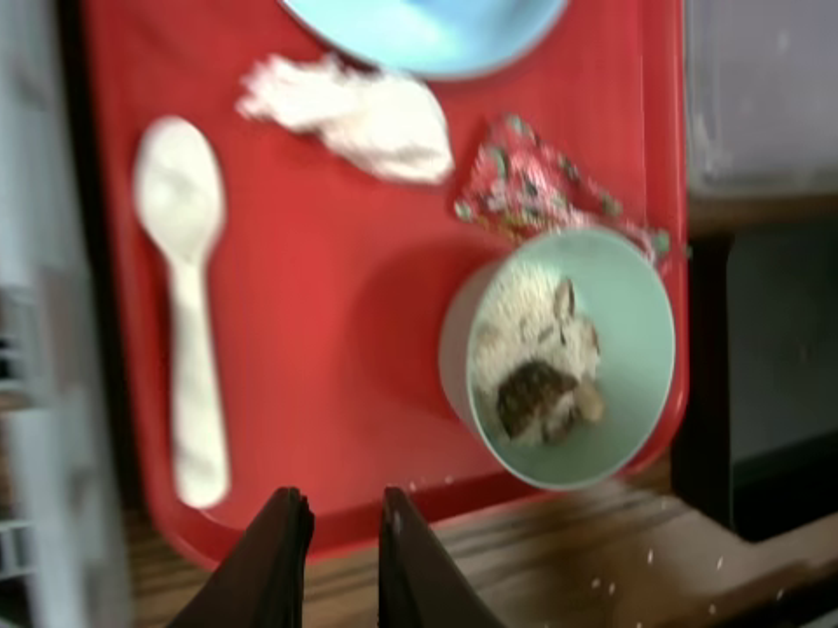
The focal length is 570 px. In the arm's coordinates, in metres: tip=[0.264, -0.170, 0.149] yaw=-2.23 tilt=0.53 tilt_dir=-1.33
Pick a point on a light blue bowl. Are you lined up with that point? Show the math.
Light blue bowl: at (426, 37)
Where the gripper would land: (217, 379)
Error right in the image ≈ 0.094 m
Error up in the image ≈ 0.154 m
Image right, in the arm's axes = (cos(yaw), sin(yaw)) = (cos(-2.23), sin(-2.23)) = (-0.612, -0.790)
Image up, in the arm's axes = (-sin(yaw), cos(yaw)) = (0.790, -0.612)
Move = error right × image right + error up × image up = 0.094 × (-0.612, -0.790) + 0.154 × (0.790, -0.612) = (0.064, -0.169) m
Goal = tip + move = (0.264, -0.170) + (0.064, -0.169) = (0.328, -0.339) m
Distance to move = √(0.064² + (-0.169)²) = 0.181 m
Lined up (within 0.02 m)? 0.181 ≥ 0.02, so no
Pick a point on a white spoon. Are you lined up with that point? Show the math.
White spoon: at (178, 189)
Where the gripper would land: (217, 379)
Error right in the image ≈ -0.015 m
Error up in the image ≈ 0.077 m
Image right, in the arm's axes = (cos(yaw), sin(yaw)) = (cos(-2.23), sin(-2.23)) = (-0.612, -0.790)
Image up, in the arm's axes = (-sin(yaw), cos(yaw)) = (0.790, -0.612)
Move = error right × image right + error up × image up = -0.015 × (-0.612, -0.790) + 0.077 × (0.790, -0.612) = (0.070, -0.035) m
Goal = tip + move = (0.264, -0.170) + (0.070, -0.035) = (0.334, -0.205) m
Distance to move = √(0.070² + (-0.035)²) = 0.078 m
Lined up (within 0.02 m)? 0.078 ≥ 0.02, so no
